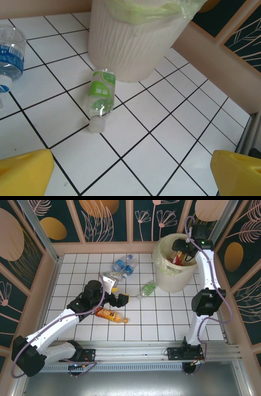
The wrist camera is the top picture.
Robot self-check: advance 60 centimetres in gripper direction; still short of the bin at column 130, row 41? Write 1 for yes and 0 for no.
0
Need the left-right offset of the bin at column 130, row 41 wrt the fingertips. I need it in centimetres. Digits only. Count right as positive.
-0.1
